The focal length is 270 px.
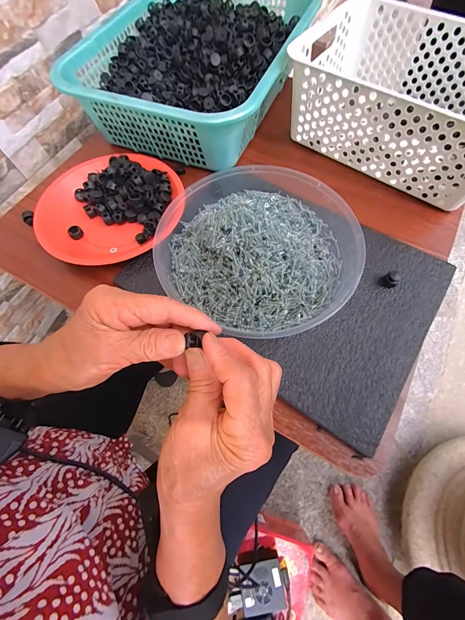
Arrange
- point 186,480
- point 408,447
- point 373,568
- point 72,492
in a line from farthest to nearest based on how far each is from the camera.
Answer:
point 408,447, point 373,568, point 72,492, point 186,480

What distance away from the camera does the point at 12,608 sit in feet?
0.56

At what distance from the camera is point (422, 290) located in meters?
0.31

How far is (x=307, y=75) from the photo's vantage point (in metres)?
0.35

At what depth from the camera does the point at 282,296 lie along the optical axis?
300mm

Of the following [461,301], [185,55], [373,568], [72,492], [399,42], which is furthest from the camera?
[461,301]

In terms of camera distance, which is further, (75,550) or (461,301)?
(461,301)

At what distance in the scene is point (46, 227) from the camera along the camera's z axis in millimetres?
362

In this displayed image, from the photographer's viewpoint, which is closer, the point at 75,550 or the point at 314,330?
the point at 75,550

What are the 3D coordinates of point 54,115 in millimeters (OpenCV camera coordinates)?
(-321, -352, 498)

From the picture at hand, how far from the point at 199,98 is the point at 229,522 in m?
0.58

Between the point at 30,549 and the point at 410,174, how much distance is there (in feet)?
1.78

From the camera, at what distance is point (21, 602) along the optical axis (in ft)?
0.57

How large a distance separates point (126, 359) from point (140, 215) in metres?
0.25

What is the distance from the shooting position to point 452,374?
777 mm

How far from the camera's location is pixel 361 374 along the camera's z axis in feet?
0.92

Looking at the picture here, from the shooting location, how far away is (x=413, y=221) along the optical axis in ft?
1.21

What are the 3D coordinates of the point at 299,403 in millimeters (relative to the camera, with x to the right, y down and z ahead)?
(67, 93, 270)

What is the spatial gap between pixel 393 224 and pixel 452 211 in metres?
0.08

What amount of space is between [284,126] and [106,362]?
478 mm

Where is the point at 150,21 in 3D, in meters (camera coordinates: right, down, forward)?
(-0.138, -0.489, 0.466)

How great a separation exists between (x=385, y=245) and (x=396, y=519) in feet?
2.26

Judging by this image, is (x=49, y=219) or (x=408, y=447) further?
(x=408, y=447)
